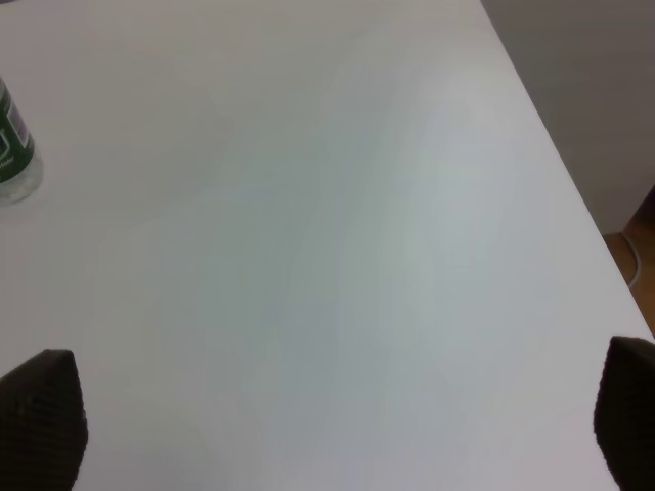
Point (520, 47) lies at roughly one hundred centimetres from the camera.
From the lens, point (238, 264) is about forty-one centimetres away.
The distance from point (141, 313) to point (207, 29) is twenty-nine centimetres.
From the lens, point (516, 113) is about fifty-three centimetres away.
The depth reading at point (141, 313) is thirty-eight centimetres.
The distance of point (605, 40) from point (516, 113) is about sixty centimetres.
